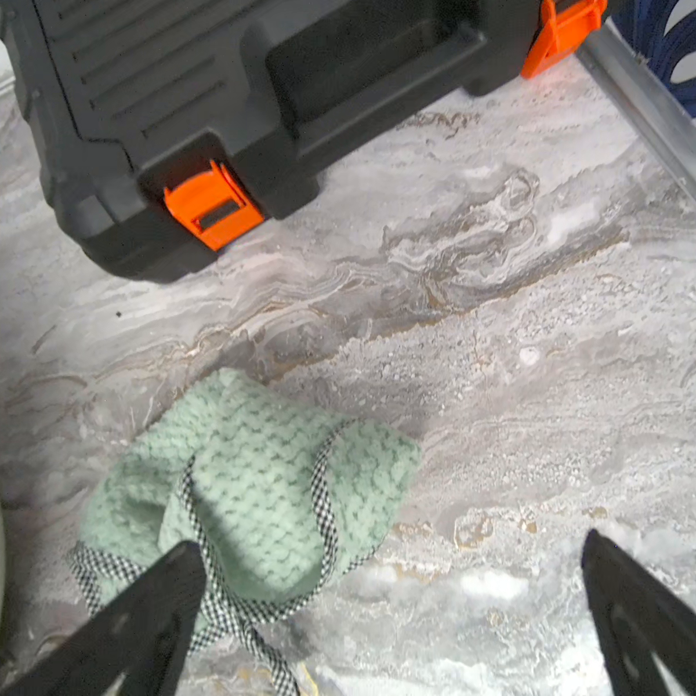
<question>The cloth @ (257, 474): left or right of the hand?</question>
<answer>Looks like left.</answer>
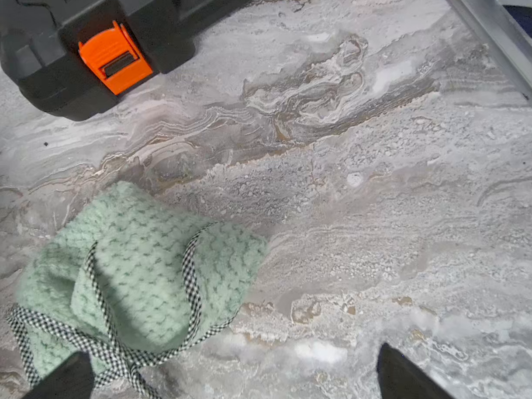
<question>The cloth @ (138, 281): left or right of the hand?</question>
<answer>Looks like left.</answer>
